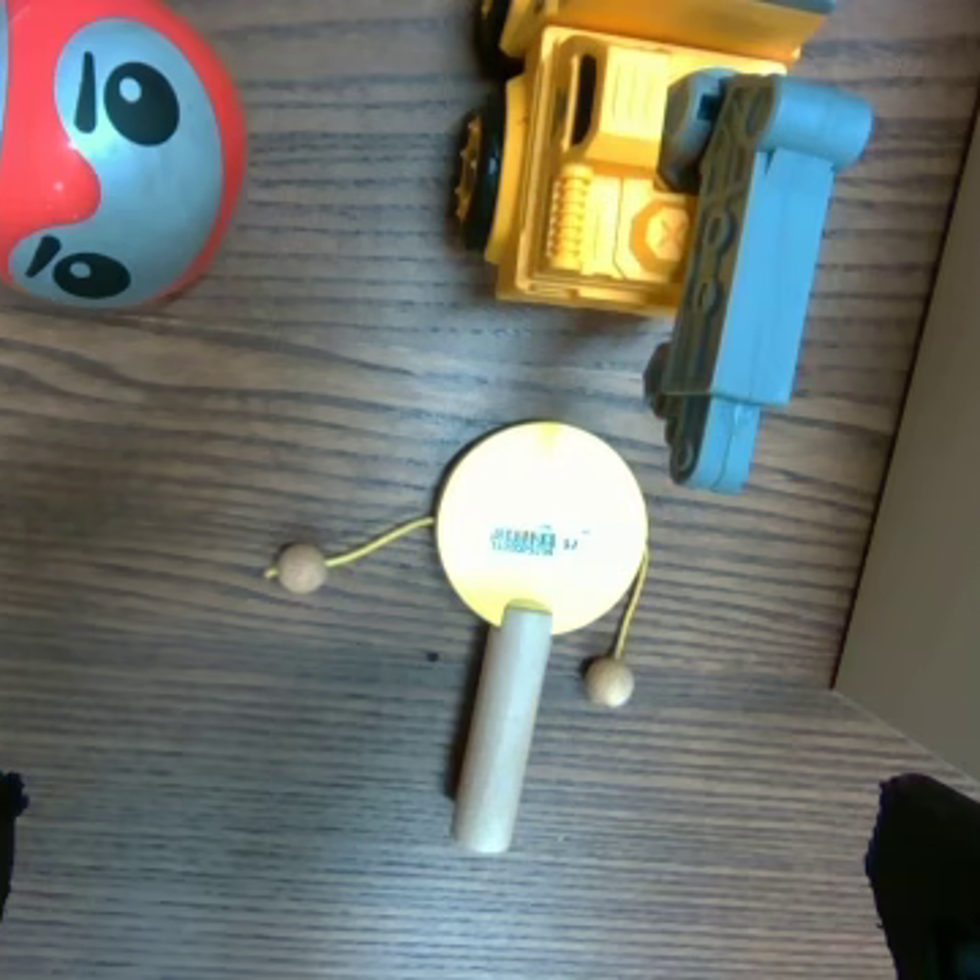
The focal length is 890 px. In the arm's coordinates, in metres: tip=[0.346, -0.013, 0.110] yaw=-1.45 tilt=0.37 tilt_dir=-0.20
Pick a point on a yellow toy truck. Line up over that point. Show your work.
Yellow toy truck: pixel (573, 216)
Going straight down, the gripper lands at: (384, 577)
Error right in the image ~ 0.030 m
Error up in the image ~ 0.075 m
Image right, in the arm's axes = (cos(yaw), sin(yaw)) = (cos(-1.45), sin(-1.45)) = (0.121, -0.993)
Image up, in the arm's axes = (-sin(yaw), cos(yaw)) = (0.993, 0.121)
Move = error right * image right + error up * image up = 0.030 * (0.121, -0.993) + 0.075 * (0.993, 0.121) = (0.078, -0.021) m
Goal = tip + move = (0.346, -0.013) + (0.078, -0.021) = (0.424, -0.034) m
Distance to move = sqrt(0.078**2 + (-0.021)**2) = 0.081 m
Lined up already (within 0.02 m)? 0.081 >= 0.02, so no
